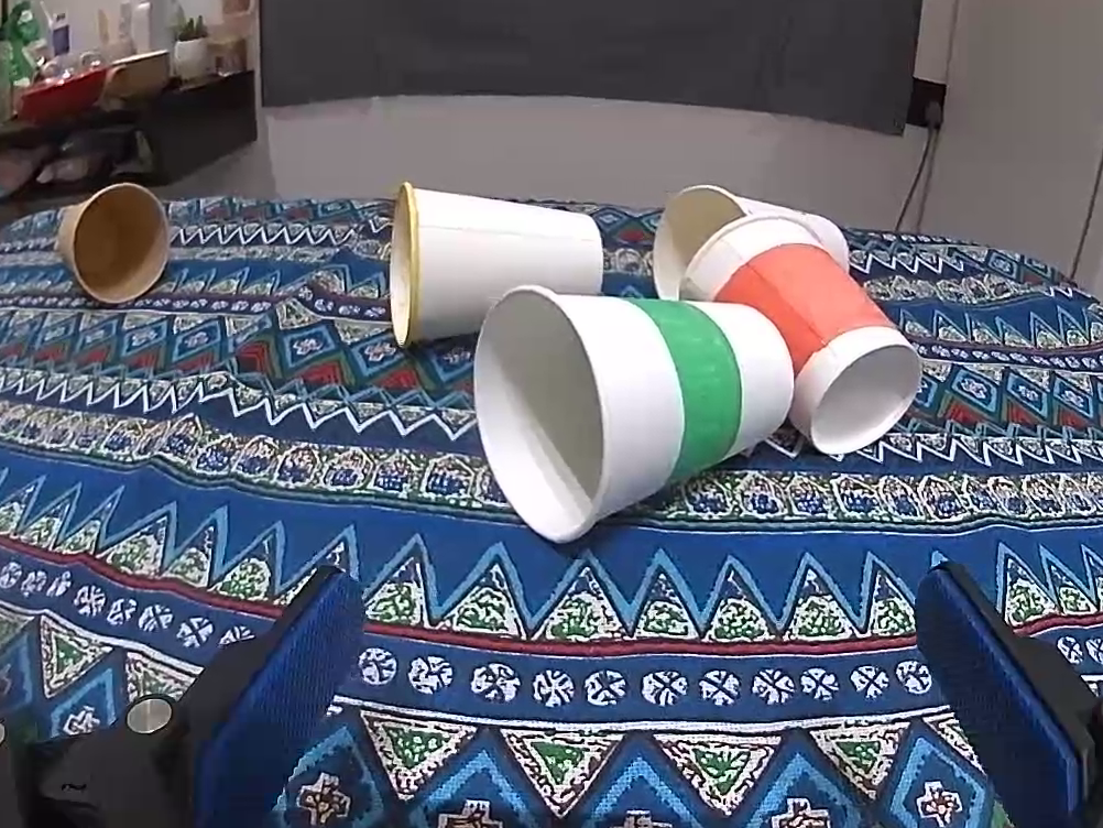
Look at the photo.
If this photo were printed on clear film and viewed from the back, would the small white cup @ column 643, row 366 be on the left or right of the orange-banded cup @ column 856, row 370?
Right
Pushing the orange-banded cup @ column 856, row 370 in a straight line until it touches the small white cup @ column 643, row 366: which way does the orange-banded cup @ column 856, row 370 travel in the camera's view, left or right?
Left
